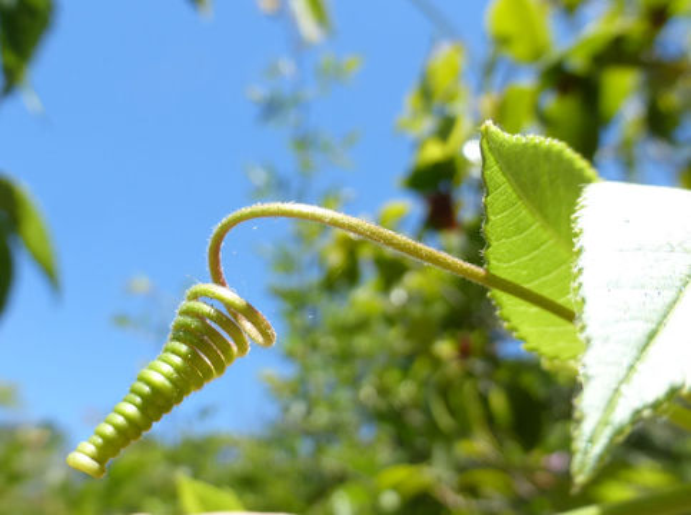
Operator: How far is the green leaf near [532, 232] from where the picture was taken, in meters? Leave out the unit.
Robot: 0.099
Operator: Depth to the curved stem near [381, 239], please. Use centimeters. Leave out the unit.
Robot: 9.0
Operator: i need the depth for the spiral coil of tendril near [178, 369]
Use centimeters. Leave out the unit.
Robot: 8.9
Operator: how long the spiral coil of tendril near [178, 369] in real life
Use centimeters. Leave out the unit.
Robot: 1.9
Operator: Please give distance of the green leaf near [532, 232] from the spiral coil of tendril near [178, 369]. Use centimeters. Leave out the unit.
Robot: 3.3
